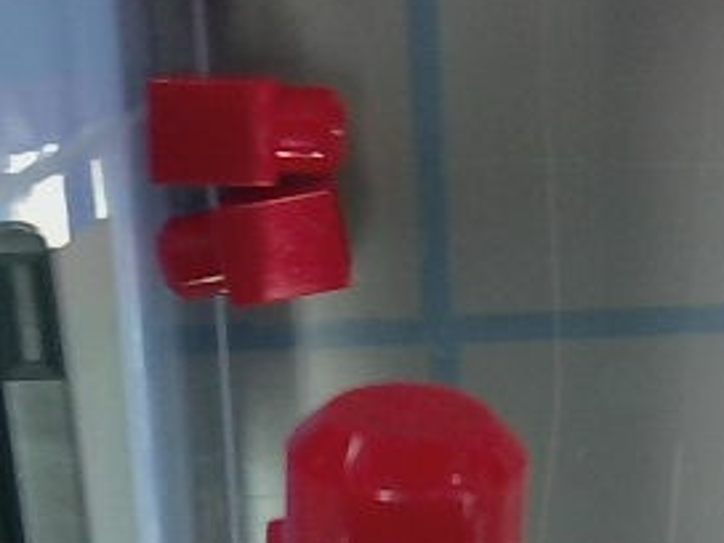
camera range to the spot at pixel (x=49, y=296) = 22 centimetres.
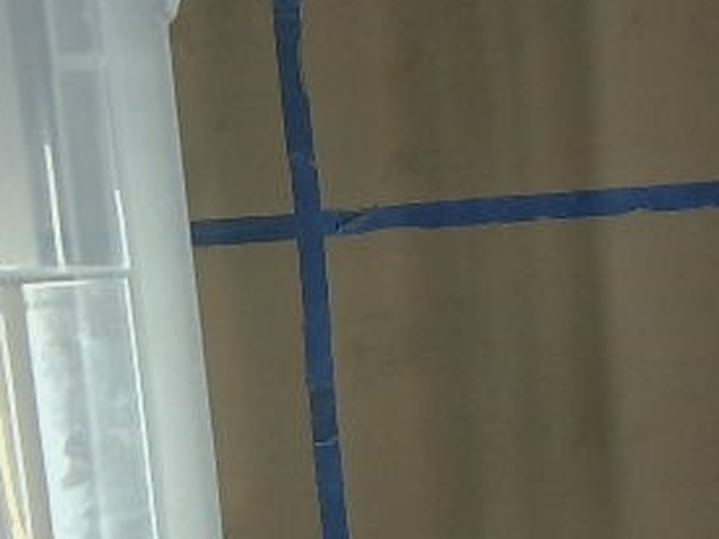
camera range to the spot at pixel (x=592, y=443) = 46 centimetres.
